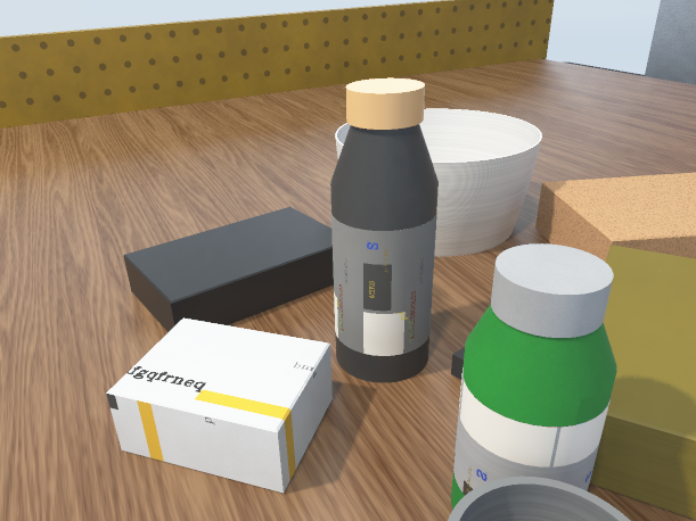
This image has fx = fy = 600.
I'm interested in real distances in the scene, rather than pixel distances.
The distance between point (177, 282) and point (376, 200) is 12.8 centimetres.
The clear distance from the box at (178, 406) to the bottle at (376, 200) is 1.9 centimetres.
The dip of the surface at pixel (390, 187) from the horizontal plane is 70°.
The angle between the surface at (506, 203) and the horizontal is 80°.
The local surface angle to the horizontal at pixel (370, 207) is 90°.
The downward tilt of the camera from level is 27°.
